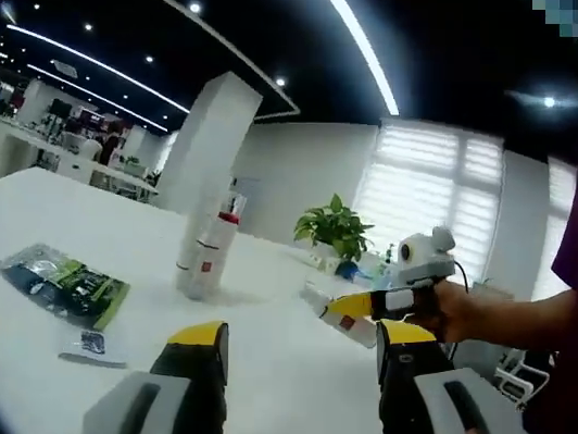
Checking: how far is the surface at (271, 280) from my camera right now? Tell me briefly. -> Approximately 0.56 m.
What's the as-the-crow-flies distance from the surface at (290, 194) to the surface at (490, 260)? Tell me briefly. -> Straight line: 2.62 m.
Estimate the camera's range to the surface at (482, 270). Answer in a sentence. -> I'd estimate 1.66 m.
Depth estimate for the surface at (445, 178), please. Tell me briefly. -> About 2.12 m from the camera.
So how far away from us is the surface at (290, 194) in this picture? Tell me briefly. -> Approximately 3.14 m.
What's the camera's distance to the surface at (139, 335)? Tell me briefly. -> 0.16 m.
